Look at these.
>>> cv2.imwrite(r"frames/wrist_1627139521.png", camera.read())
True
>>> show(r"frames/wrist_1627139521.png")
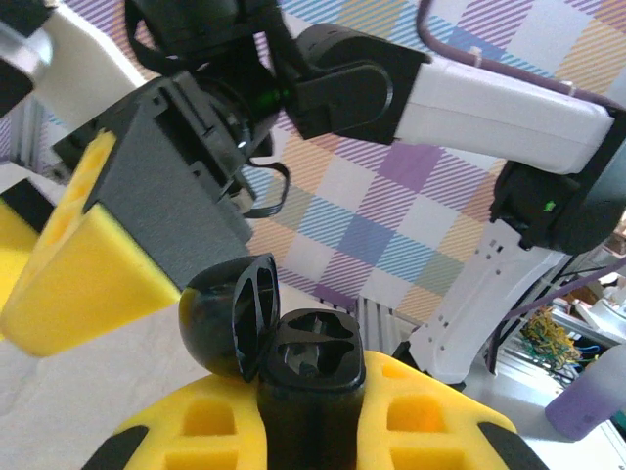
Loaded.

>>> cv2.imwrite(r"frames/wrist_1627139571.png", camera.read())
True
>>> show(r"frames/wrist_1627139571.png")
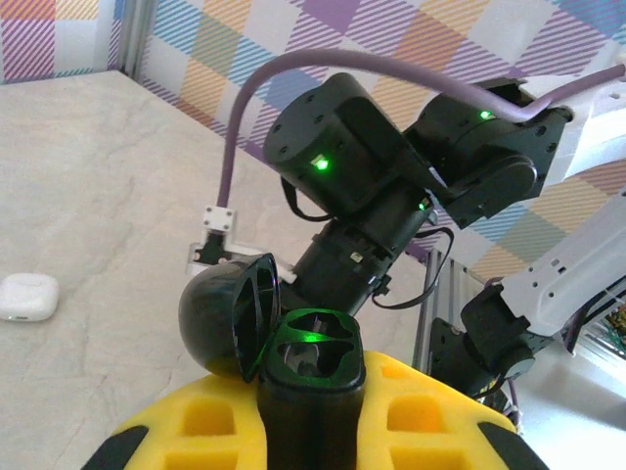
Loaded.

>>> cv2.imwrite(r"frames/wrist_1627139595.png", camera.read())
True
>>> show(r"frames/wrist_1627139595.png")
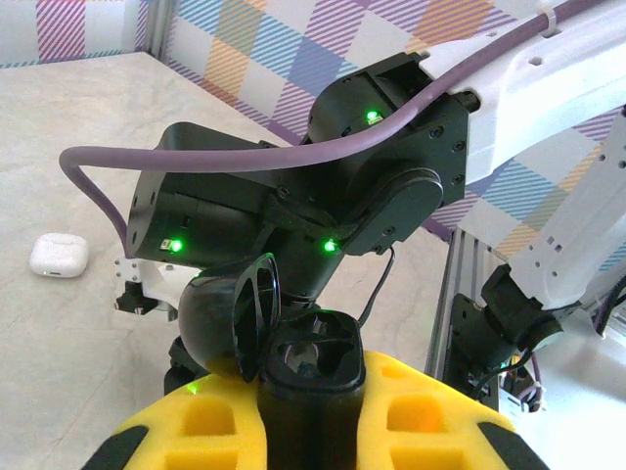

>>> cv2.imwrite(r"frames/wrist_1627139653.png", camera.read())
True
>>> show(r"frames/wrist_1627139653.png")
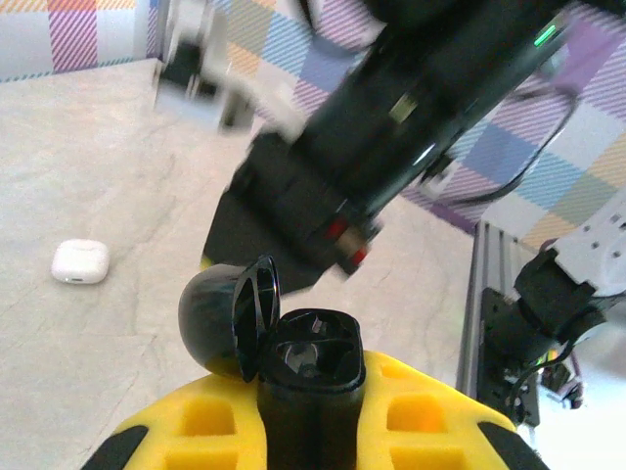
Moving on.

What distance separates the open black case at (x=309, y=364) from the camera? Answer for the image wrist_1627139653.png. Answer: 76 mm
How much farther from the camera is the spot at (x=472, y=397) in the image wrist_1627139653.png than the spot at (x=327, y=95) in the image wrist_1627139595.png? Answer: 199 mm
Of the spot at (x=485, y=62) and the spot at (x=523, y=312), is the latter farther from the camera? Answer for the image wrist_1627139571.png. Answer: no
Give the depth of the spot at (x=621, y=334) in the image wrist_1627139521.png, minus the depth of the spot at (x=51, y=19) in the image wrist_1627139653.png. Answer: 447 mm
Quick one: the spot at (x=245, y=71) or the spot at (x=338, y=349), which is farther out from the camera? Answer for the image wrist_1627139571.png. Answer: the spot at (x=245, y=71)
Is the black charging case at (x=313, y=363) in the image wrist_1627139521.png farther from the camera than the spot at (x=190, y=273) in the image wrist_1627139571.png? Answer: no
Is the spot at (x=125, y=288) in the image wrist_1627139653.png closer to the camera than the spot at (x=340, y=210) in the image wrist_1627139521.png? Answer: yes
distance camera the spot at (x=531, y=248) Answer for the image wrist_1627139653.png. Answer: 721 mm
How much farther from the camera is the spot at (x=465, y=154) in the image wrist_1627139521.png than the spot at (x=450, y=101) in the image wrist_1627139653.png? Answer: 528 mm
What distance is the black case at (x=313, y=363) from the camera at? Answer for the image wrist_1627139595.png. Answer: 77 mm
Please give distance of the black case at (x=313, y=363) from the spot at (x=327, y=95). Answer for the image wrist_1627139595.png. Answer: 163 mm
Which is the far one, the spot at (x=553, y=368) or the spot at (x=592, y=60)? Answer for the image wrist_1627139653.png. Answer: the spot at (x=592, y=60)
